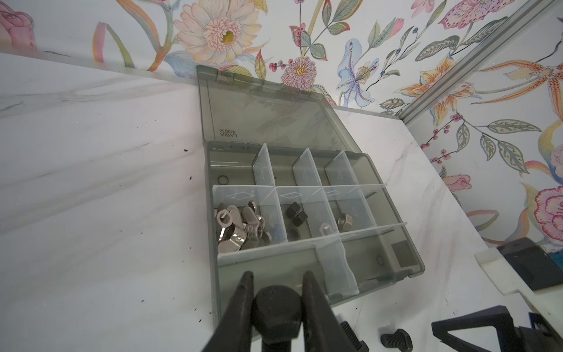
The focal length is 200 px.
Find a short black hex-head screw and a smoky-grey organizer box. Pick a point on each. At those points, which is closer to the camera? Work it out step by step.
Short black hex-head screw: at (397, 340), depth ≈ 25.4 cm
Smoky-grey organizer box: at (282, 149), depth ≈ 29.5 cm
Compare the depths: 25.4 < 29.5
Closer: short black hex-head screw
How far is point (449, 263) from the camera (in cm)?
39.4
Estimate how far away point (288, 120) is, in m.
0.41
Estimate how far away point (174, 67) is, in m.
0.36
